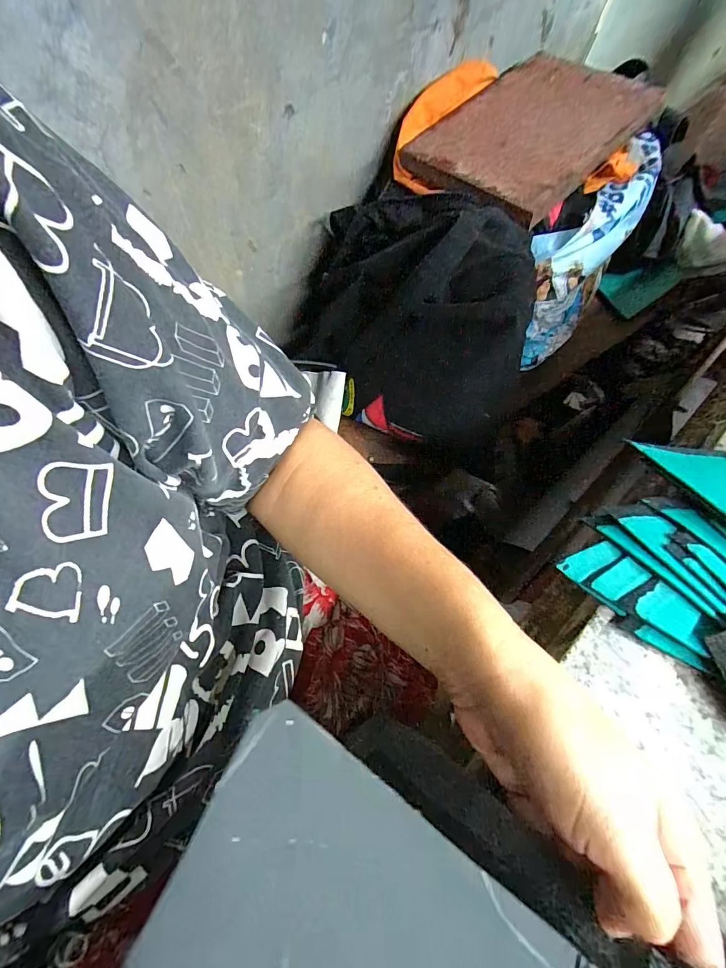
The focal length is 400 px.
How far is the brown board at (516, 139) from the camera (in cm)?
47.6
